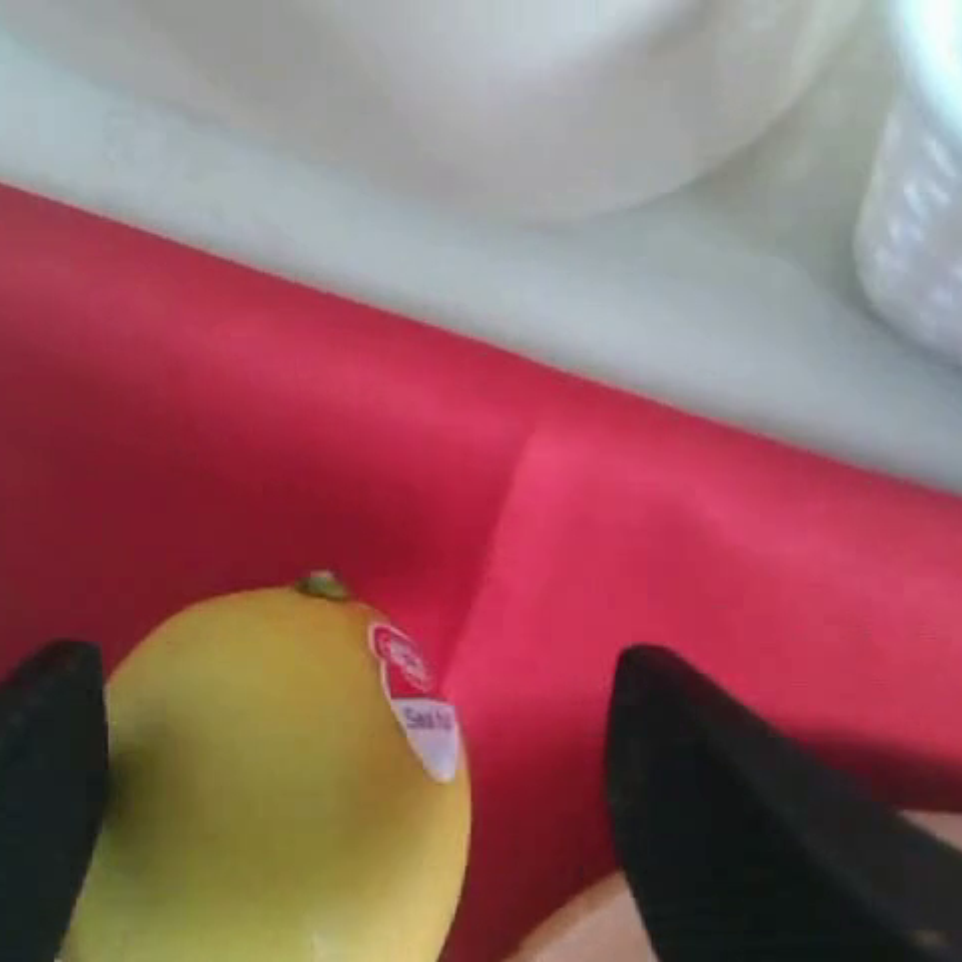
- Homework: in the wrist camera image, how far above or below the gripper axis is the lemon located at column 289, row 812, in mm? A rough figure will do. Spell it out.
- down five millimetres
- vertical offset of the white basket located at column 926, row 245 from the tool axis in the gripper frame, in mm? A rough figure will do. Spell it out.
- up fifty-seven millimetres
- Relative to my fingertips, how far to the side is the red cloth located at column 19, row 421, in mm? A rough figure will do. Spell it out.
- left sixty-two millimetres
